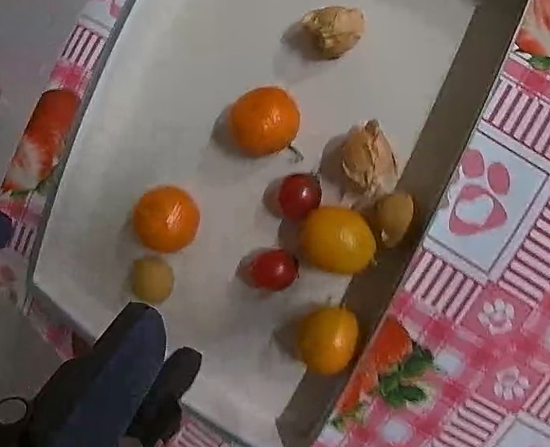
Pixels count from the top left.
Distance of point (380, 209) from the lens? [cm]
Its depth is about 22.7 cm.
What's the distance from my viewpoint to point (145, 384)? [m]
Around 0.104 m.
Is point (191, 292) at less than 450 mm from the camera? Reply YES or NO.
YES.
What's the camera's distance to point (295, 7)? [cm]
That's 25.7 cm.
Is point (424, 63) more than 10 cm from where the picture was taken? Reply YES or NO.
YES.
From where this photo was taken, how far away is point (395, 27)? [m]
0.239 m.
